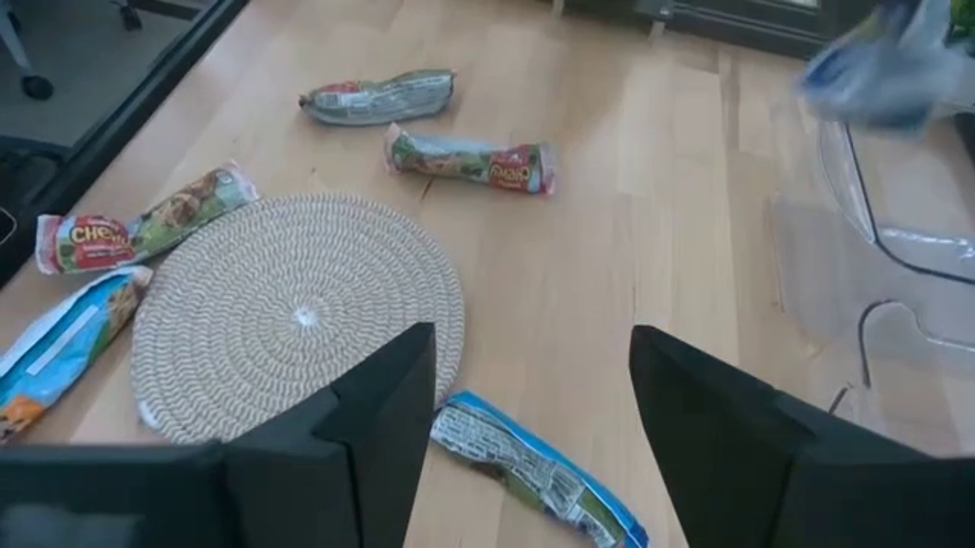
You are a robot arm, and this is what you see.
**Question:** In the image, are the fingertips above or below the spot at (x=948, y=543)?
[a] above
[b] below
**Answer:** a

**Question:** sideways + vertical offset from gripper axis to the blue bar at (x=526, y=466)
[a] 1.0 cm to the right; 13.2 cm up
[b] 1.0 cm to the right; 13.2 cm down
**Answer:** b

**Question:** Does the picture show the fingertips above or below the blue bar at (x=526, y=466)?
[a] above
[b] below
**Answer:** a

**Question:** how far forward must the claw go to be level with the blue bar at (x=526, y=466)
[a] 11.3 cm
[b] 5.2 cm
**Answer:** a

